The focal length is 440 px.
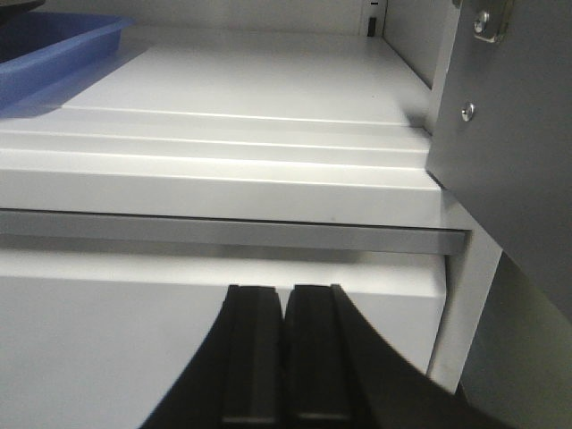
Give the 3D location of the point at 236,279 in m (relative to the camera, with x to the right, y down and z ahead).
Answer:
(-0.027, 0.044, 0.247)

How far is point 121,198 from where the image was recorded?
0.715ft

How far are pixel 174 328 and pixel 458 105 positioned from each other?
19.3 cm

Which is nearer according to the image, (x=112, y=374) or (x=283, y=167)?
(x=283, y=167)

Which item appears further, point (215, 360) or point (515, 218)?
point (515, 218)

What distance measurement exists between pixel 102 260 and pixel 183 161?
0.243 feet

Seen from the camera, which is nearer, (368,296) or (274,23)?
(368,296)

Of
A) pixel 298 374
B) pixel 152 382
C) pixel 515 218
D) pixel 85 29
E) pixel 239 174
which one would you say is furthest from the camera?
pixel 85 29

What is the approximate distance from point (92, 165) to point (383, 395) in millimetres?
190

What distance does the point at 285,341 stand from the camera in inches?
3.60

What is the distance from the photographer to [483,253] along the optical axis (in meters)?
0.23

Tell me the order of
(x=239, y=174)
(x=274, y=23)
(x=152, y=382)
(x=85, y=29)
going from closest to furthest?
(x=239, y=174), (x=152, y=382), (x=85, y=29), (x=274, y=23)

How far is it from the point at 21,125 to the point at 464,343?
0.28 m

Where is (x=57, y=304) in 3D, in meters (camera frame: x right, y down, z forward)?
(-0.126, 0.057, 0.248)

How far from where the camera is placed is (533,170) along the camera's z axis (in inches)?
6.18

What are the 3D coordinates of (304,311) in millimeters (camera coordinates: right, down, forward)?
(4, 24, 97)

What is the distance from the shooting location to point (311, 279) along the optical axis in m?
0.25

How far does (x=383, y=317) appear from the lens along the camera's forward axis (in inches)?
10.04

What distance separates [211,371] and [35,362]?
0.24 meters

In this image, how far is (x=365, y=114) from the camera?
1.004ft

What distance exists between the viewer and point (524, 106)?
0.16 m

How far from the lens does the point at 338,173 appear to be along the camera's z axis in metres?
0.22

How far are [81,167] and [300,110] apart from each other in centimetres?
15.1
